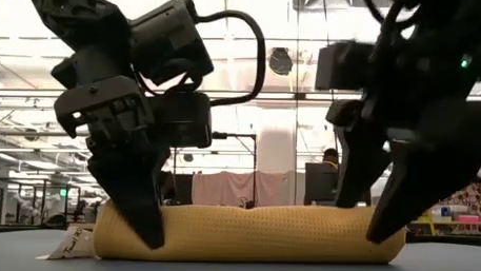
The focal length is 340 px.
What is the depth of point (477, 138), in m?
0.17
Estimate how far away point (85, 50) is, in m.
0.32
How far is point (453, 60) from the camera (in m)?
0.23
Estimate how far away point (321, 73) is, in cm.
25.0
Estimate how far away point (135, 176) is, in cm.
27.8
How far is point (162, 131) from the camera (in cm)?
31.2
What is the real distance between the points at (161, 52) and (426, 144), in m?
0.23
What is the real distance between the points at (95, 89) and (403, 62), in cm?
19.4
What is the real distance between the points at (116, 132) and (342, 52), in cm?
17.1
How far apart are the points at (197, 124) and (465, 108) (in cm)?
20.0
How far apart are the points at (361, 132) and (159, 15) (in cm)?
21.5
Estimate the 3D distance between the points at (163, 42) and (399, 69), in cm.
20.3
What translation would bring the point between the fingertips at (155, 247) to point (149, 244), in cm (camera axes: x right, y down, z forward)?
-0.2, -0.4, -0.8
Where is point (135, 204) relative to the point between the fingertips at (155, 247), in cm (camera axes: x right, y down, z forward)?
-1.4, -3.5, -0.5
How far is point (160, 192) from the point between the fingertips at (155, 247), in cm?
5.8
